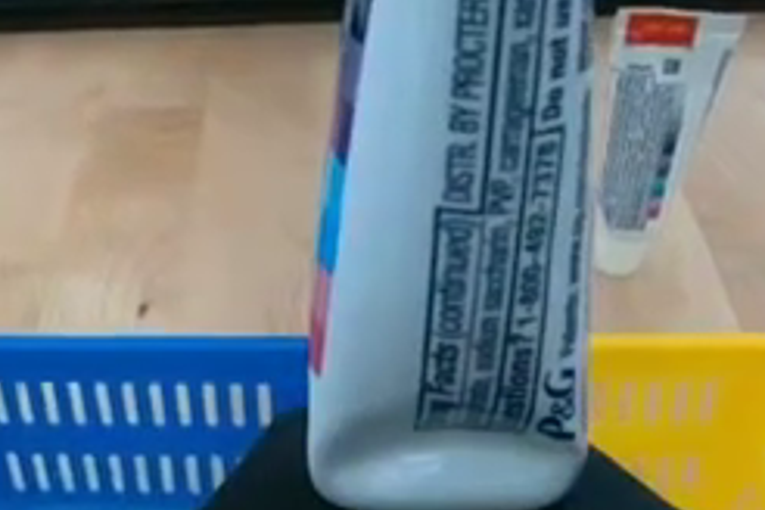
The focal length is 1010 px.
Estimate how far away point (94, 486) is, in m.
0.281
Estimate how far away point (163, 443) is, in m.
0.272
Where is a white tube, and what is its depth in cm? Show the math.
Pixel: (455, 153)
Edge pixels: (325, 189), (590, 194)
Span in pixels = sqrt((590 - 325)**2 + (194 - 189)**2) = 265 px
True span ~ 2.0 cm
Depth = focal length * true span / span in pixels = 1010 * 2.0 / 265 = 7.6 cm
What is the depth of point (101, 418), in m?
0.268
